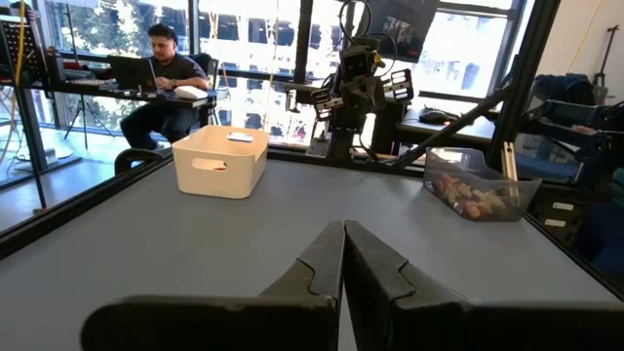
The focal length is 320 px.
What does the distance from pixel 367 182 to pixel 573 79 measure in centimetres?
234.9

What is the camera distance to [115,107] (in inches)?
129.25

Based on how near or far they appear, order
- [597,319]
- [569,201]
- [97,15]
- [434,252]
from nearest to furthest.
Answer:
[597,319] < [434,252] < [569,201] < [97,15]

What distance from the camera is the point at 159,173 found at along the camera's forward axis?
2.001ft

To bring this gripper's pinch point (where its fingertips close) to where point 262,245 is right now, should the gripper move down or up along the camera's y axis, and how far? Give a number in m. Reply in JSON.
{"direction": "down", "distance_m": 0.070}

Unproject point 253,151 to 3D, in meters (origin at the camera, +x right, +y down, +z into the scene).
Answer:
(-0.136, -0.059, 0.693)

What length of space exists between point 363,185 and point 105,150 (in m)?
3.276

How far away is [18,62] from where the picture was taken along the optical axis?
174.9 cm

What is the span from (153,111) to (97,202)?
2373 mm

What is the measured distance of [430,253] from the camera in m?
0.443

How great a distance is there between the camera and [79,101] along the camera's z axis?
331.0 cm

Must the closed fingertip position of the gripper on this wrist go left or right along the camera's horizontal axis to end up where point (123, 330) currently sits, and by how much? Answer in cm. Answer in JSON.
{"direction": "left", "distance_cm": 3.2}

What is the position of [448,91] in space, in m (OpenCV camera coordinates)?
(1.271, -0.836, 3.002)

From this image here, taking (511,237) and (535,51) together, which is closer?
(511,237)

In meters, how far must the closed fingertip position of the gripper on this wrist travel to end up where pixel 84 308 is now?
0.309

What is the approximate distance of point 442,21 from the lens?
9.261 feet

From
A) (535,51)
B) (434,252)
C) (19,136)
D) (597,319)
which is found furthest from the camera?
(19,136)

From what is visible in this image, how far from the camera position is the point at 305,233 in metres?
0.459

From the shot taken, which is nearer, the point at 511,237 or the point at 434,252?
the point at 434,252

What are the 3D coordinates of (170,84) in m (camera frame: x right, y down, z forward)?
(-1.029, -0.671, 2.232)

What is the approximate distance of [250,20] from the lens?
2837 millimetres

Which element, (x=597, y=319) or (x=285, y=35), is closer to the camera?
(x=597, y=319)

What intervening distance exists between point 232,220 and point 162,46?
2.374 metres

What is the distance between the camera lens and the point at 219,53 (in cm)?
292.8

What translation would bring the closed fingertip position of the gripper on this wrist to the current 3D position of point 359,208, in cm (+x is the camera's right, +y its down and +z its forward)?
(6.9, 3.3, 45.2)

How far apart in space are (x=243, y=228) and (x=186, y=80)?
220.1 cm

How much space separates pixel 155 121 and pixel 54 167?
0.953 meters
